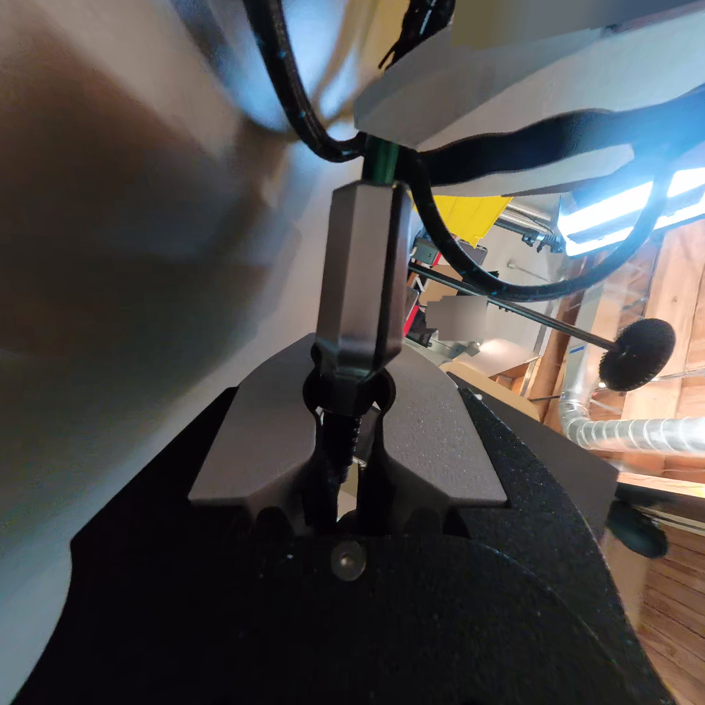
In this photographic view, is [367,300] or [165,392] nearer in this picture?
[367,300]

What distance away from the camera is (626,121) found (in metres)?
0.09

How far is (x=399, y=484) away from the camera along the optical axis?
0.07 meters

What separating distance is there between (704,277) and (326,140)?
16.128 feet

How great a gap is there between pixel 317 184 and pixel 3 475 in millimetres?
129

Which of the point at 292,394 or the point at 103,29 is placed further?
the point at 292,394

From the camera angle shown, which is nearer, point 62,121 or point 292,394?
point 62,121

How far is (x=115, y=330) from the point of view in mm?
68

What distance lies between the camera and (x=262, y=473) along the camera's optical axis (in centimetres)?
6.8

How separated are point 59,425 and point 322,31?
4.93 inches

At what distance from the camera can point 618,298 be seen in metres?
3.36

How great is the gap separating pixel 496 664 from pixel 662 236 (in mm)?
5651

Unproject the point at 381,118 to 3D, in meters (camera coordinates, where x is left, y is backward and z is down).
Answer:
(-0.008, -0.080, -0.063)

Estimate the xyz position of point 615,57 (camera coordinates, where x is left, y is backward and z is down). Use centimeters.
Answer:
(-5.3, -6.1, -6.0)

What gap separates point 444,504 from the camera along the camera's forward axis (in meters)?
0.06

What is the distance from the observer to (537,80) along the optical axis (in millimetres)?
65

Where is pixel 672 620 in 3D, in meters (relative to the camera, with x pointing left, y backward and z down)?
(-2.371, -2.210, 1.985)

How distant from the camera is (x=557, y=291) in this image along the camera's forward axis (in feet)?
0.37

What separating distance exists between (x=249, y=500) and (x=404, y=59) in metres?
0.11

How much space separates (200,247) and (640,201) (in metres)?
1.01

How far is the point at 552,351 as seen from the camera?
4.99m
